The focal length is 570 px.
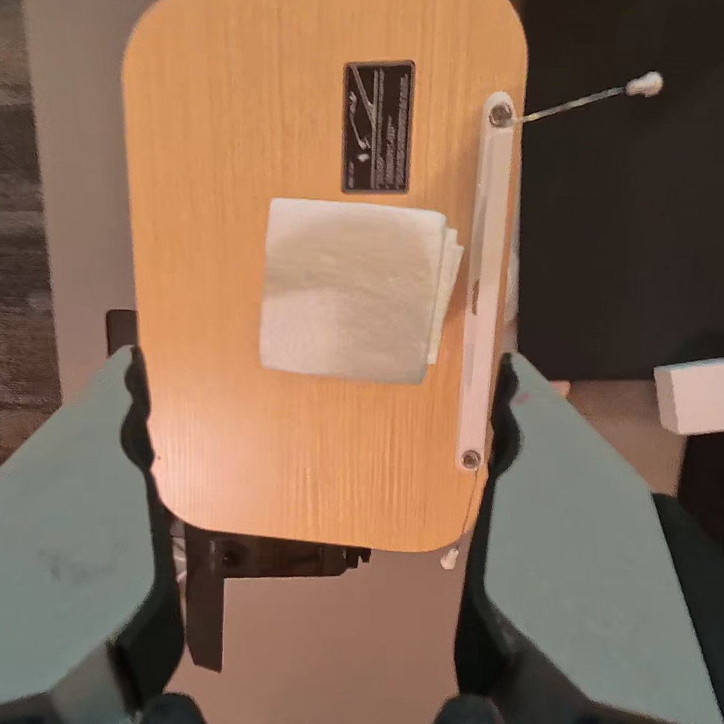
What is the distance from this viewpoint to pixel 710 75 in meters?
0.453

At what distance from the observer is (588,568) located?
0.250ft

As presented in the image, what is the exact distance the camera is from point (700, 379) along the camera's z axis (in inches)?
17.33

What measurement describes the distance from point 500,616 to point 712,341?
1.604 ft

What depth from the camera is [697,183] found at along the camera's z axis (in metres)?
0.465

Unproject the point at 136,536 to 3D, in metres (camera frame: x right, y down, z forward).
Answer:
(-0.032, 0.025, 0.077)

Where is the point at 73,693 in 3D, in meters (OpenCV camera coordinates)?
(-0.032, 0.037, 0.058)

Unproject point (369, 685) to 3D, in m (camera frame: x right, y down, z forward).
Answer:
(0.007, 0.361, 0.603)

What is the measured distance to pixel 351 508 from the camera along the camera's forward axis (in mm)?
381

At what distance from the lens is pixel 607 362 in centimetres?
49.6

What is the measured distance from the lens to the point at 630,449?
1.693 feet

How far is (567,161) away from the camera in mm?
483

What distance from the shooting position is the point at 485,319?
12.94 inches
